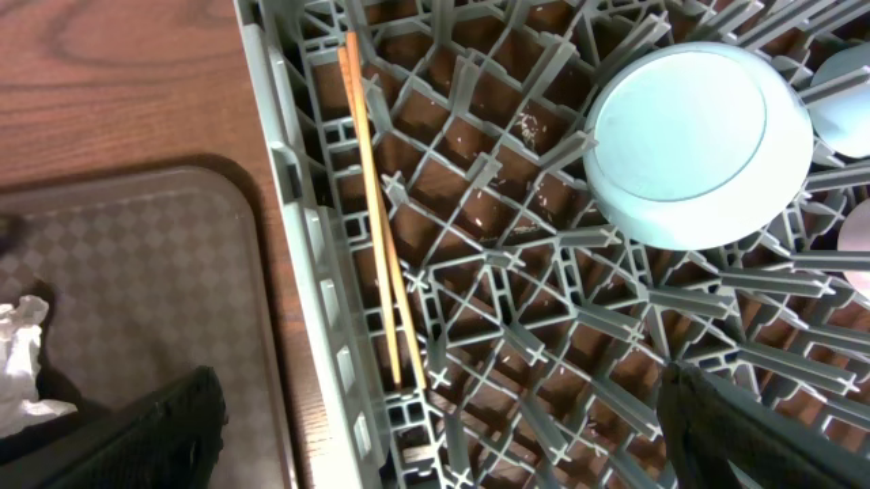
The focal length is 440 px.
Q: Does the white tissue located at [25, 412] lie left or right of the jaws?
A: Left, that's it.
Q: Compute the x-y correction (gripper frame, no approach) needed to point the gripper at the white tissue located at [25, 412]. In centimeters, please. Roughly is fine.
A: It's 28 centimeters to the left and 16 centimeters down in the gripper's frame.
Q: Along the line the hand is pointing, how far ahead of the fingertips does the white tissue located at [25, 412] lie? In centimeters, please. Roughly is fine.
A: Approx. 15 centimeters.
